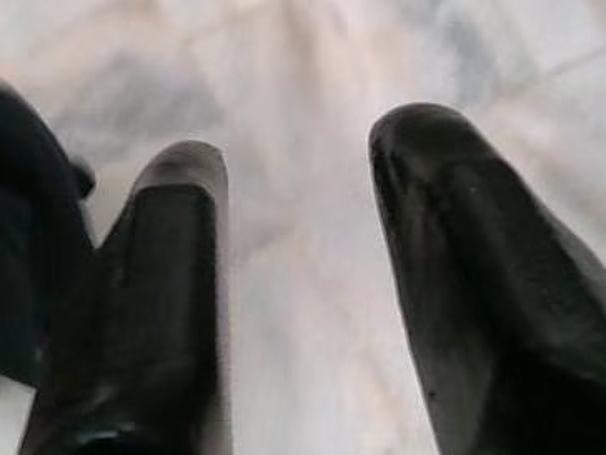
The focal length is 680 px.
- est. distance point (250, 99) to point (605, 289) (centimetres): 75.1
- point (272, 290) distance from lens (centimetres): 73.4
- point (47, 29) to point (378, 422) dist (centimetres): 61.6
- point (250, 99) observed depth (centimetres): 80.0
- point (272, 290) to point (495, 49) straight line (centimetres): 39.0
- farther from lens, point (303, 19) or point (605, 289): point (303, 19)
